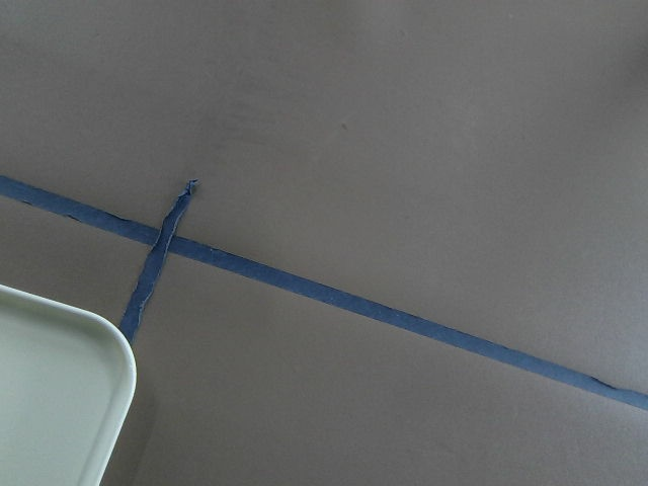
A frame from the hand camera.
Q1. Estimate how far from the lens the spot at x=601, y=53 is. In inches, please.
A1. 15 in

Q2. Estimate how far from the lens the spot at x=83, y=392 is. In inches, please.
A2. 9 in

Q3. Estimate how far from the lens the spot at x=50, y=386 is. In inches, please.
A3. 9 in

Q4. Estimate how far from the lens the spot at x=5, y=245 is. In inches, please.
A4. 9 in

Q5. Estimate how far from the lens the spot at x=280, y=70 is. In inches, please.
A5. 12 in

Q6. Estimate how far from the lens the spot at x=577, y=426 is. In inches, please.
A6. 12 in

